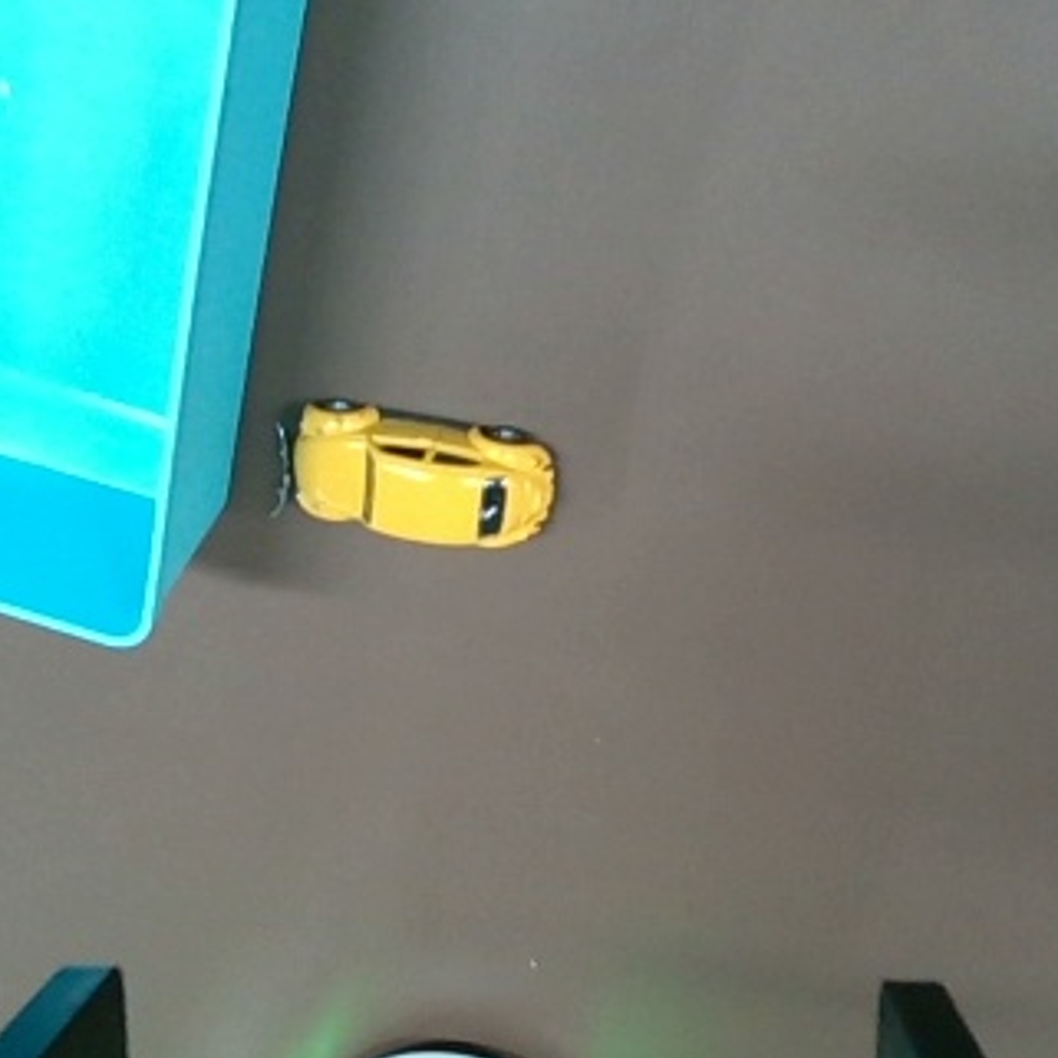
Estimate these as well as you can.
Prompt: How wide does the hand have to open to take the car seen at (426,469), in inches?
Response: 2 in.

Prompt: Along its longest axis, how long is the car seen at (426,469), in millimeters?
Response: 114 mm.

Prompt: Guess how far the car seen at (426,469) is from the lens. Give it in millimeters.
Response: 497 mm.

